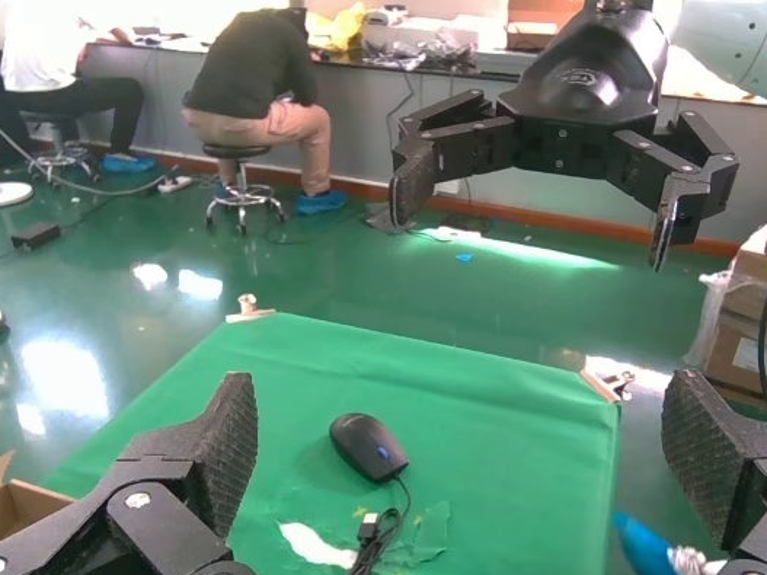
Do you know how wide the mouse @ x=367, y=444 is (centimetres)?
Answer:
5.7 cm
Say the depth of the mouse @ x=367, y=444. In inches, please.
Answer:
26.6 in
